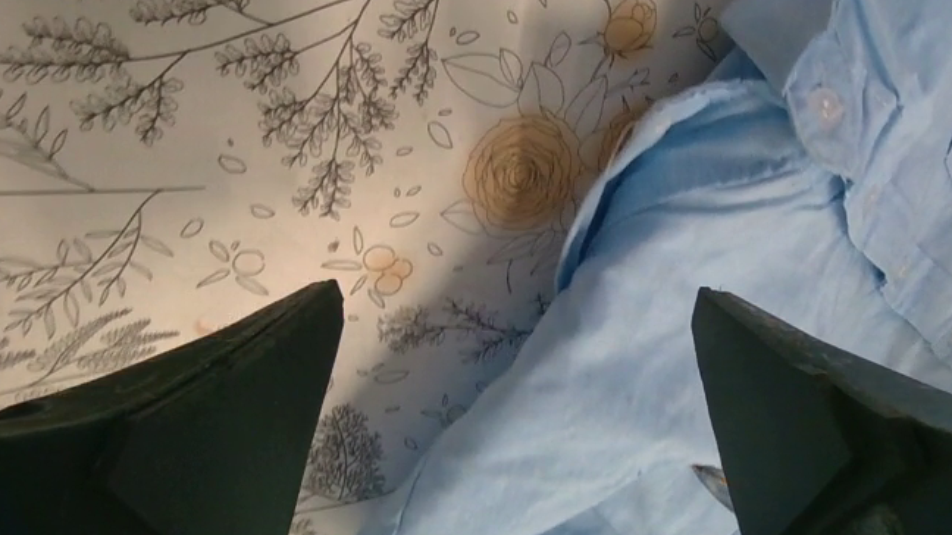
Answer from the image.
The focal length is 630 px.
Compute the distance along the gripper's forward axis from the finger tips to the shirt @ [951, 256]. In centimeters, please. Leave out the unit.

10.2

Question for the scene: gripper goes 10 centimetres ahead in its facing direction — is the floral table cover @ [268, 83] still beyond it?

no

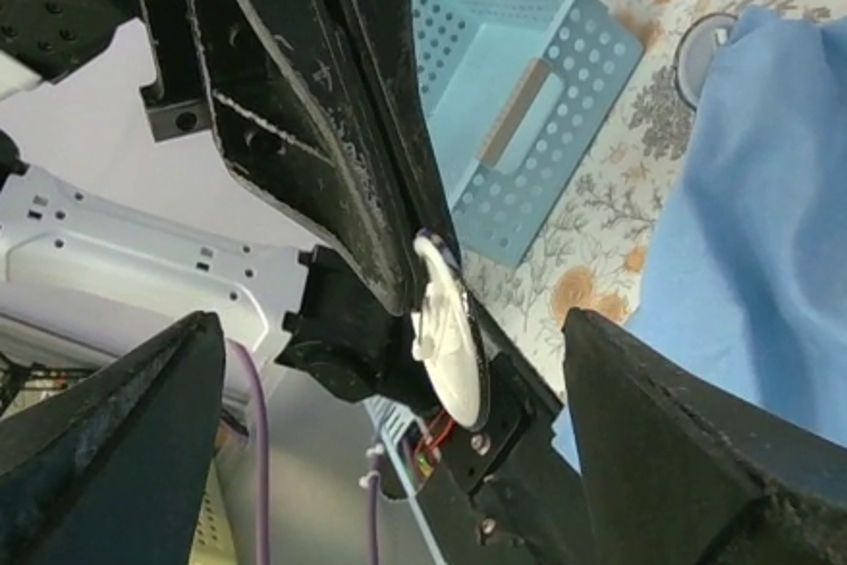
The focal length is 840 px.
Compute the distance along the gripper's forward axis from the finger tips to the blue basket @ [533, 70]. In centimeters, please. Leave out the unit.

36.2

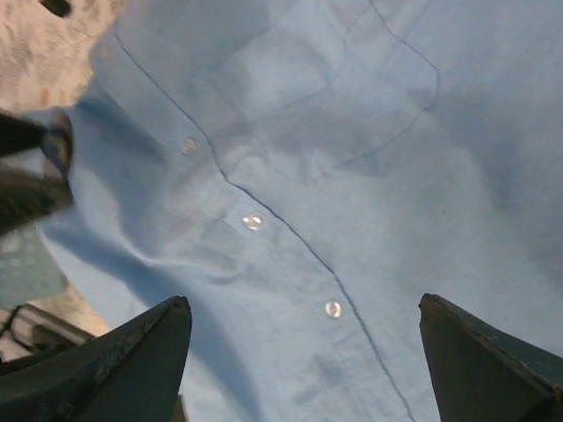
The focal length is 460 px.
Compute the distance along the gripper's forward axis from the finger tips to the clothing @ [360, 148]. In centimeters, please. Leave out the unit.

13.2

